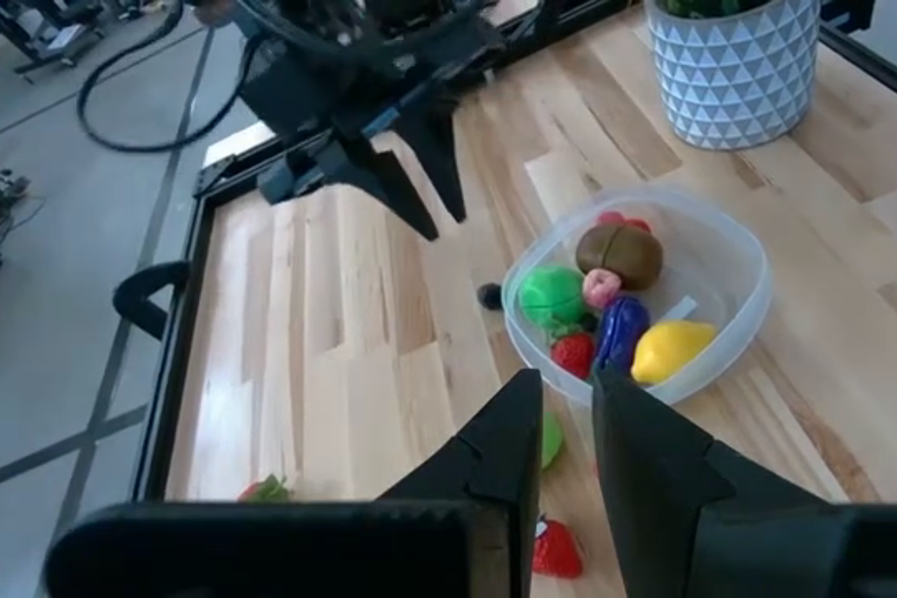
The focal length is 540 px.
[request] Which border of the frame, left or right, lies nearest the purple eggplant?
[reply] Right
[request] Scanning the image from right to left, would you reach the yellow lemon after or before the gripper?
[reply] Before
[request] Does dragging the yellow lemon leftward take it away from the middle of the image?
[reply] No
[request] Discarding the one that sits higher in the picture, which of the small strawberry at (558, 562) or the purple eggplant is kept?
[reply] The small strawberry
